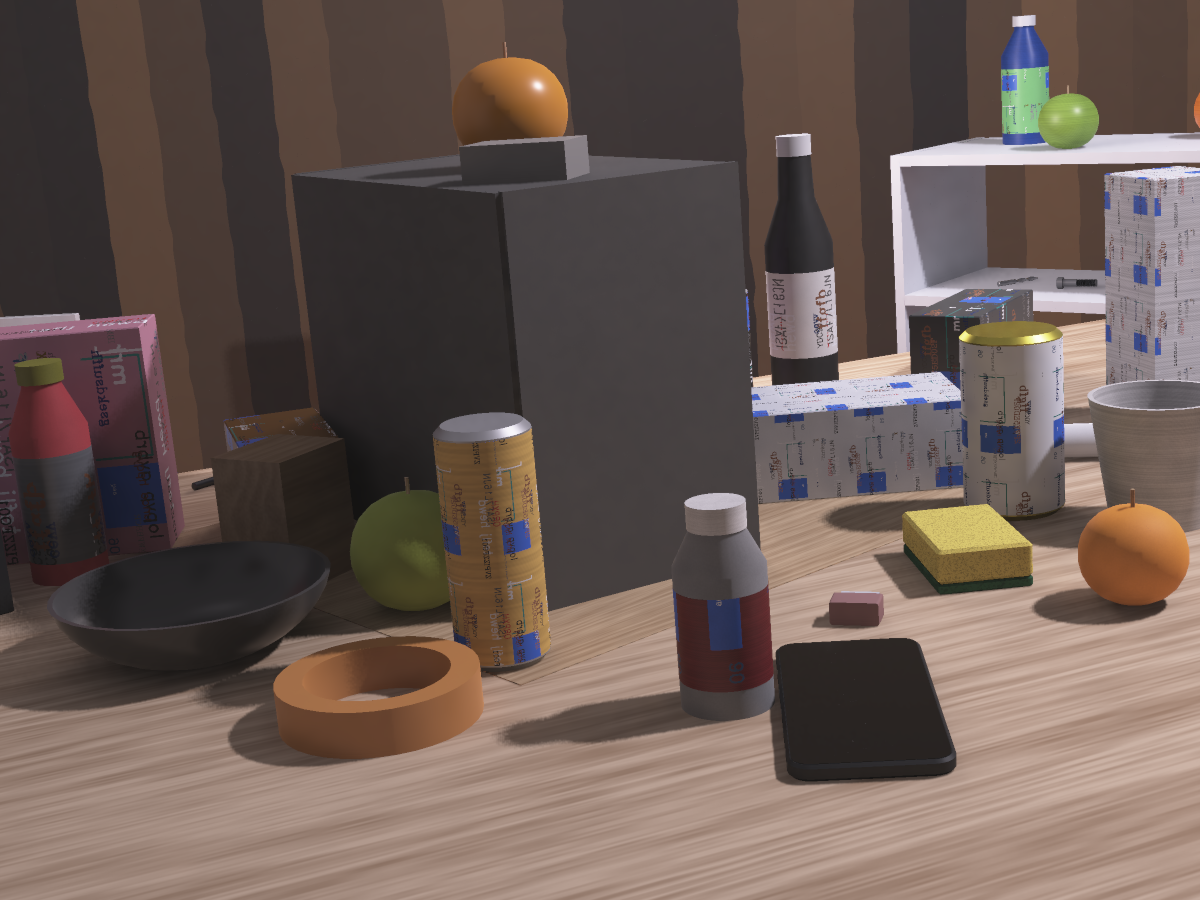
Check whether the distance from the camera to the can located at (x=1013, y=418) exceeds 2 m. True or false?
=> false
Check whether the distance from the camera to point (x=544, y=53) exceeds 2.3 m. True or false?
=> true
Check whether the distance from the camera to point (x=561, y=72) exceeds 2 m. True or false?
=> true
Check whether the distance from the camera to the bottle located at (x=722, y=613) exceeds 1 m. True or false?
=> false
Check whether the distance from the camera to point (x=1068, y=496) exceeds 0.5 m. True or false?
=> true
